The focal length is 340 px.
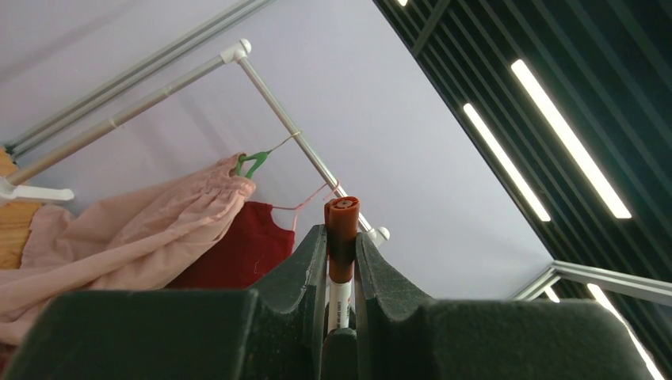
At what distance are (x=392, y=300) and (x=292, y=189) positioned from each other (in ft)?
2.570

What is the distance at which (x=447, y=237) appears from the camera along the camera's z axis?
2.847 ft

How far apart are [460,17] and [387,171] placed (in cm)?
205.6

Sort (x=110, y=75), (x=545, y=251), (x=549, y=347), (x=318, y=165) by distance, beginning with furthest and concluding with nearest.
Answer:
(x=545, y=251)
(x=110, y=75)
(x=318, y=165)
(x=549, y=347)

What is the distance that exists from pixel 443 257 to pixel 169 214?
24.89 inches

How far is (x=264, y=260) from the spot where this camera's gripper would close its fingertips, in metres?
0.465

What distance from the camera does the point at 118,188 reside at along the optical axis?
2.695ft

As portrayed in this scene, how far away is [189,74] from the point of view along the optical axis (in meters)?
0.669

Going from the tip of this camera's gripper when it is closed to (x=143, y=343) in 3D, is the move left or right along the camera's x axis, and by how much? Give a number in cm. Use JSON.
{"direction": "left", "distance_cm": 1.8}

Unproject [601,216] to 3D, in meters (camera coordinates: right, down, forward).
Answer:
(1.779, 0.157, 2.315)

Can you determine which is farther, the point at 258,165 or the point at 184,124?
the point at 184,124

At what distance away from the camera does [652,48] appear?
1.559m

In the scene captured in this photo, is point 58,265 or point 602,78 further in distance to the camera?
point 602,78

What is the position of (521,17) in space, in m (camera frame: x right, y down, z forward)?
(1.048, -1.026, 1.972)

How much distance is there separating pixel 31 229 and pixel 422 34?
279.1cm

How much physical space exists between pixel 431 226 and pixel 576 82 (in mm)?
1727

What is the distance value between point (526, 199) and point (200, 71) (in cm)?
290.5

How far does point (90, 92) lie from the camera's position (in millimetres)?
803

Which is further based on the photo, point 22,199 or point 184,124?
point 184,124

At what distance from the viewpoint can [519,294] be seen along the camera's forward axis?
0.870 m

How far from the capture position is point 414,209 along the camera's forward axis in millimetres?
865

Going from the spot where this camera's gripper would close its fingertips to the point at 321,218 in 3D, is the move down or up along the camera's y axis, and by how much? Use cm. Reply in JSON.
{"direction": "down", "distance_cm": 4.1}

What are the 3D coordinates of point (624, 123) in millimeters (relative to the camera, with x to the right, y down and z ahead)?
(1543, -385, 1843)

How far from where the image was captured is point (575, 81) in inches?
76.85

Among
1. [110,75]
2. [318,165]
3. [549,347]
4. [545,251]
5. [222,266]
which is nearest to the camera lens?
[549,347]

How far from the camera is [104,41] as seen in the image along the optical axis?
703 millimetres

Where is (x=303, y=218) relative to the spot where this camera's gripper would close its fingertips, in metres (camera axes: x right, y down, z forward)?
(-0.094, 0.043, 0.682)
